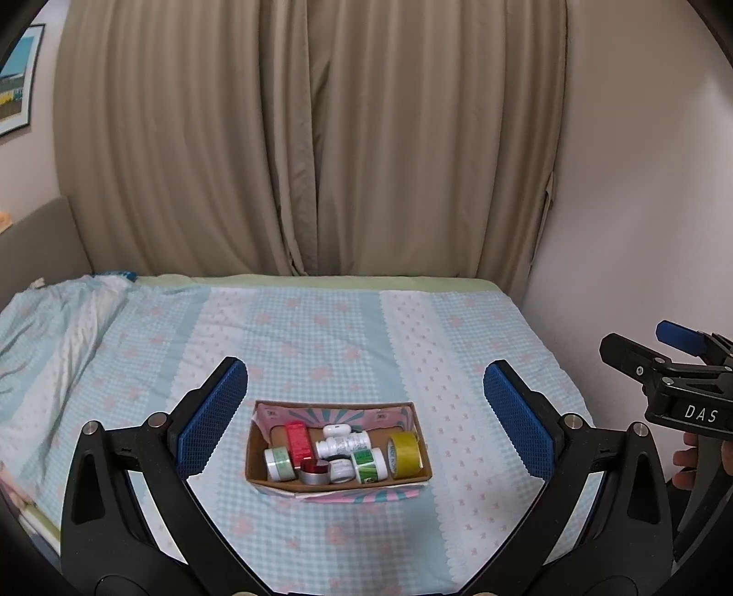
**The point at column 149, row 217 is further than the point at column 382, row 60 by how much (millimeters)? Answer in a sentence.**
With the point at column 382, row 60 set to zero depth, the point at column 149, row 217 sits at 138 mm.

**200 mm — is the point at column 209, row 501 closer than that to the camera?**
No.

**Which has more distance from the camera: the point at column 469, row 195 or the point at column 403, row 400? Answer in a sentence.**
As for the point at column 403, row 400 and the point at column 469, row 195, the farther away is the point at column 469, row 195.

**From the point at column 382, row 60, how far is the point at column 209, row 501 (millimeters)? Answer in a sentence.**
The point at column 382, row 60 and the point at column 209, row 501 are 1236 mm apart.

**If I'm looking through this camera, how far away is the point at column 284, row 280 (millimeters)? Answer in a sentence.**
The distance from the camera to the point at column 284, row 280 is 1016 mm.

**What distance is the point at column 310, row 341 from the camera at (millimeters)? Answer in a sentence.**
The distance between the lens and the point at column 310, row 341 is 769 mm.

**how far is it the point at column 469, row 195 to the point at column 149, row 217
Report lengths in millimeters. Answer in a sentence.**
The point at column 149, row 217 lies at a distance from the point at column 469, row 195 of about 1245 mm.

